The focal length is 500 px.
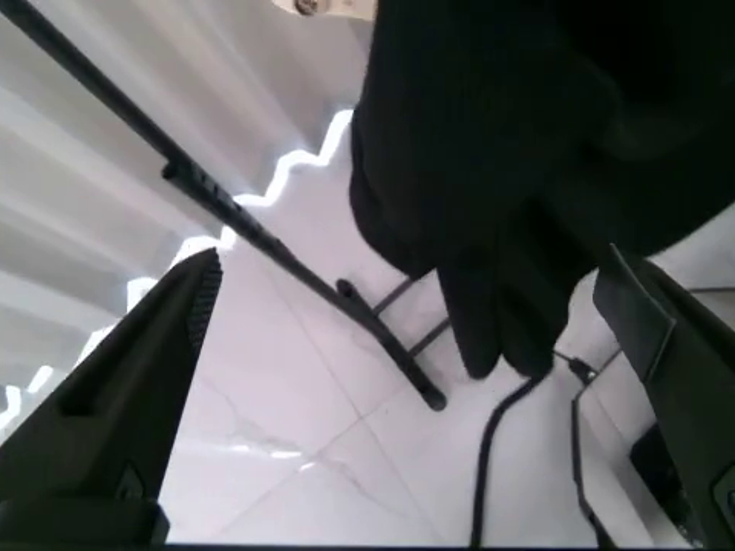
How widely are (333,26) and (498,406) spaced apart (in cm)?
94.1

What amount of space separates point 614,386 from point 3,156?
1174 millimetres

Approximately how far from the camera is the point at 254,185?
1.415 m

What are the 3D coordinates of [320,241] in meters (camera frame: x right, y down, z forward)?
(-0.125, -0.093, 1.356)

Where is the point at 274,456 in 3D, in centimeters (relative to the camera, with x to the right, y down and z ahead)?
(-21.7, 42.8, 117.6)

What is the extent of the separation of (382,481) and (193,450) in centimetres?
49.6

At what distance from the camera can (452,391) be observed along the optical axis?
110.0cm

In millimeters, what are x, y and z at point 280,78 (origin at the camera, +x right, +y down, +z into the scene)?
(-206, -471, 1195)

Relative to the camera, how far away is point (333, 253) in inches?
52.48

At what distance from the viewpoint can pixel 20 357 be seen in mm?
1329

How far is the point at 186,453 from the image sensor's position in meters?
1.245

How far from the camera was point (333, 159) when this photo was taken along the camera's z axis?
56.27 inches

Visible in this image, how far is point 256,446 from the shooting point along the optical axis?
47.24 inches

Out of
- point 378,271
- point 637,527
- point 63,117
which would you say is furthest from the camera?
point 378,271

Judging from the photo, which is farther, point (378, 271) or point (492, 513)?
point (378, 271)

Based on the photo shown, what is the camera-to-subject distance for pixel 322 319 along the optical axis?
1.273 metres

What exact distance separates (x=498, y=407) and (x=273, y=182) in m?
0.866

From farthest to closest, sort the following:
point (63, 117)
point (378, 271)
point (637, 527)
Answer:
1. point (378, 271)
2. point (63, 117)
3. point (637, 527)

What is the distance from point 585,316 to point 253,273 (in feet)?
2.789

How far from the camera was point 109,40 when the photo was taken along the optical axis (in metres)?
0.934

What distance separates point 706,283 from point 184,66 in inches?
46.30

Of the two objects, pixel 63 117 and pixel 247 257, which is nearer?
pixel 63 117

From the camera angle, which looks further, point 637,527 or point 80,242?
point 80,242
